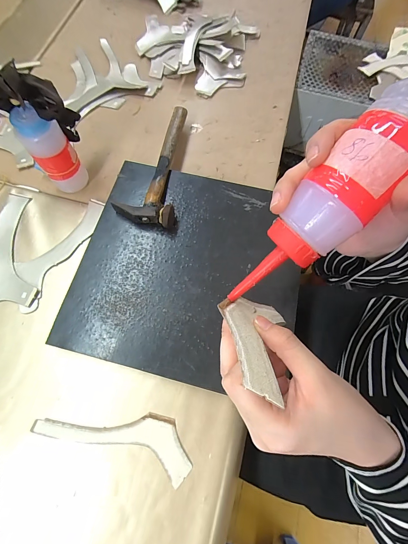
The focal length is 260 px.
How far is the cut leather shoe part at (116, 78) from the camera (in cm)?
52.5
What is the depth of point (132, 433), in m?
0.309
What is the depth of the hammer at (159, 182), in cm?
41.2
